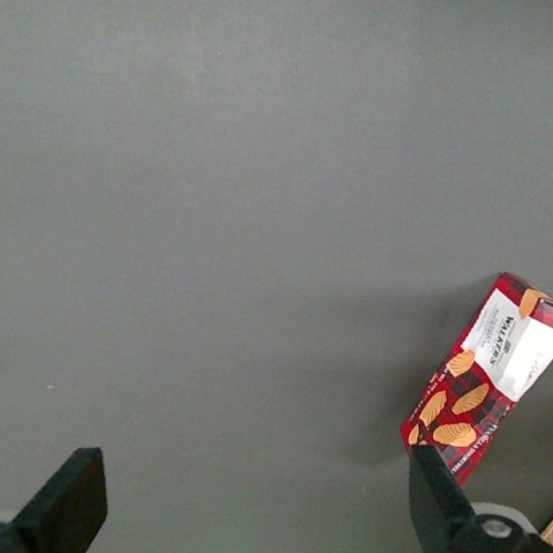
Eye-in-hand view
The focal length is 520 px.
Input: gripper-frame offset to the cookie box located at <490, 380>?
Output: In the end effector's own frame, reaching the cookie box located at <490, 380> takes a move of 7.8 inches right, 3.5 inches down and 12.1 inches forward.
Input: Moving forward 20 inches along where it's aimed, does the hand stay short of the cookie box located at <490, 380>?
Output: No
